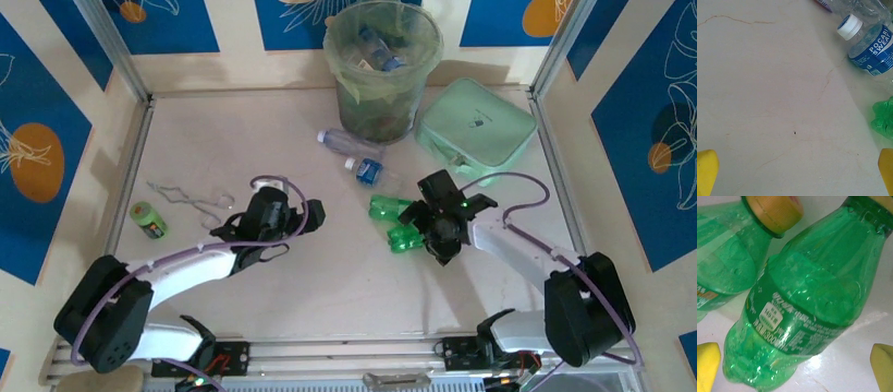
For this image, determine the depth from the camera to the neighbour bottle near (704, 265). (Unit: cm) ~8.9cm
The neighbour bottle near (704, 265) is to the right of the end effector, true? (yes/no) No
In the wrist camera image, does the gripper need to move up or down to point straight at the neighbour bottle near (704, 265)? Up
